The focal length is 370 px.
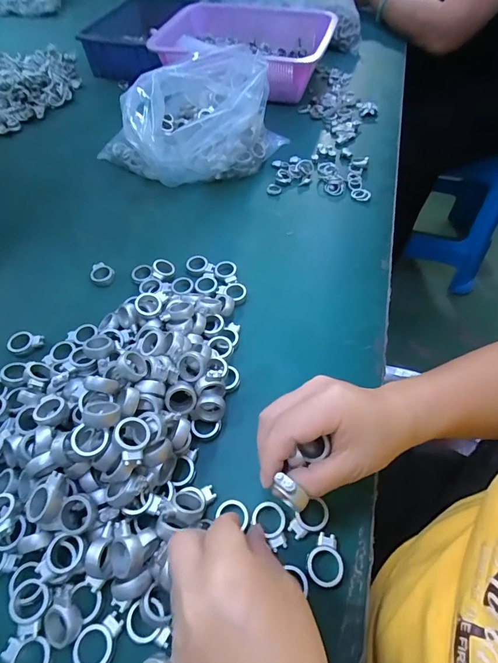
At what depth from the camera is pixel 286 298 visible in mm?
440

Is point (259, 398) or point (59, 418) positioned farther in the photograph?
point (259, 398)

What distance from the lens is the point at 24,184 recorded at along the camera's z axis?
57.0 centimetres

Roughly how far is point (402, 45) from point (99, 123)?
63.5 cm

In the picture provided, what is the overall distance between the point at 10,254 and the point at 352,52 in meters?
0.74

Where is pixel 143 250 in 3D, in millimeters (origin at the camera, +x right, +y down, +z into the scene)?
(-130, -101, 462)

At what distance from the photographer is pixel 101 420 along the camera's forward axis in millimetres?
269

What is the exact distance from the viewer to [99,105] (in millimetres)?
686

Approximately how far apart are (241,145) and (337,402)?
44.2cm

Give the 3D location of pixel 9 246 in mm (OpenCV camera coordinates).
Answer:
(-319, -114, 497)

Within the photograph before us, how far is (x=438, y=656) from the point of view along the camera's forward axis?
0.22m

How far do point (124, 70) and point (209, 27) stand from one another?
0.609 feet

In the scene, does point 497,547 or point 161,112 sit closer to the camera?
point 497,547

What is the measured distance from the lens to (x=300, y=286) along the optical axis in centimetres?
44.8

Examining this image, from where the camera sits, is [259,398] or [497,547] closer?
[497,547]

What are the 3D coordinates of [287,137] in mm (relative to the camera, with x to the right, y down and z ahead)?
(63, -316, 607)

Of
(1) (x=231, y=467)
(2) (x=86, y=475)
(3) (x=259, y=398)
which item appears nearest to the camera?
(2) (x=86, y=475)

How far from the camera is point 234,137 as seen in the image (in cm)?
53.2

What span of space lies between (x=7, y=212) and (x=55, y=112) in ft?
0.89

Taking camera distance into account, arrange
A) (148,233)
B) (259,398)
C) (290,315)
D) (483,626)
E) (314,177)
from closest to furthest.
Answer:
(483,626) < (259,398) < (290,315) < (148,233) < (314,177)

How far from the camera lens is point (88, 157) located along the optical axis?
595mm

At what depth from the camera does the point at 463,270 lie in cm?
123.5

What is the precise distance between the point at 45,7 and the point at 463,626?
1.37 m
